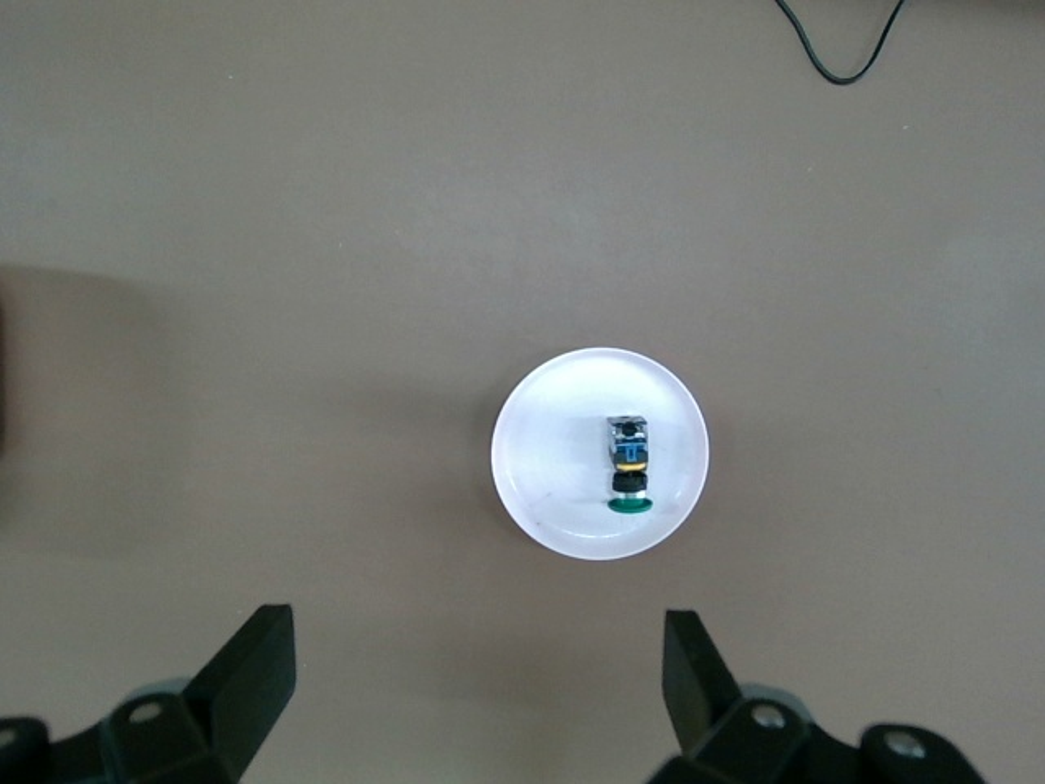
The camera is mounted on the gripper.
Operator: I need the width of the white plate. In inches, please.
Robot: About 7.3 inches.
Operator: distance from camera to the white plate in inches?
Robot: About 21.7 inches.
